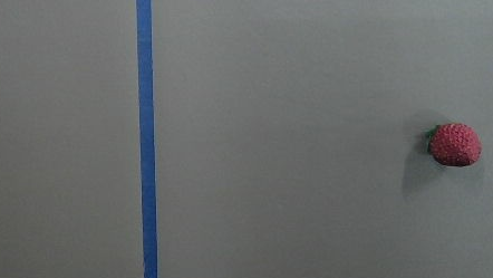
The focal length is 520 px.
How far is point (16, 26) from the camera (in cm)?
34.1
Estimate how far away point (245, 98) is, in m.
0.356
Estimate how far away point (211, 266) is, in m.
0.365
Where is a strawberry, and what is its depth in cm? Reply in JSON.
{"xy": [453, 142], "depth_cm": 34.3}
